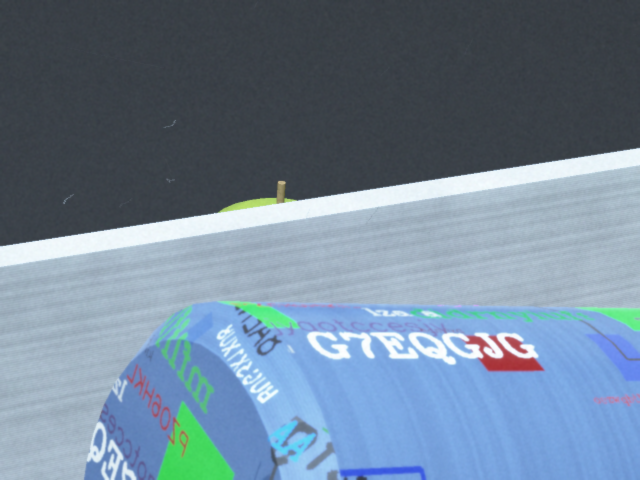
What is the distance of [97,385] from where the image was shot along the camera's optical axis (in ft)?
1.356

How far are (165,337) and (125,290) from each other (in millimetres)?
123

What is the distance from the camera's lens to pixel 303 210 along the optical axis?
42.3cm

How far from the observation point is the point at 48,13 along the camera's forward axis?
34.46 inches

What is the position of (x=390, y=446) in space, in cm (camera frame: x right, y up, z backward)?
(1.0, -3.0, -25.7)

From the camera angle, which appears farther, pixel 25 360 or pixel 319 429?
pixel 25 360

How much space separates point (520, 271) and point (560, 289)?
16 millimetres

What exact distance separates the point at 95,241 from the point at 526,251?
0.119 metres

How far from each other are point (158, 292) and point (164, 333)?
0.123m

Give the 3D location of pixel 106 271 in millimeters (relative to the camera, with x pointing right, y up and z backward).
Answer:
(-49, -7, -400)

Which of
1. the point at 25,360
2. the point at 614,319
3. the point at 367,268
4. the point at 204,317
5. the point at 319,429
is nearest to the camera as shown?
the point at 319,429

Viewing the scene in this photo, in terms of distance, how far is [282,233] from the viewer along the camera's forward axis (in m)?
0.418

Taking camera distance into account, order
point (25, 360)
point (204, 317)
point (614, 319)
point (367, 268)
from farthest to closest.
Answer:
point (367, 268), point (25, 360), point (614, 319), point (204, 317)

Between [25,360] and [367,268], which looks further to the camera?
[367,268]

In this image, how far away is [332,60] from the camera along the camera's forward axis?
847mm

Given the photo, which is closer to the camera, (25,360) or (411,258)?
(25,360)

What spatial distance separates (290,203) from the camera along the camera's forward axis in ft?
1.398

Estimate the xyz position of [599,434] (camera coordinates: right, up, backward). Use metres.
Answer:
(0.044, -0.031, -0.280)

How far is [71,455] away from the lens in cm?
41.9

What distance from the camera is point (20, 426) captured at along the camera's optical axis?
408 millimetres

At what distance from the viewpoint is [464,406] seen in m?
0.269

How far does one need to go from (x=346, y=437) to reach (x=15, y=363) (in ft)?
0.535
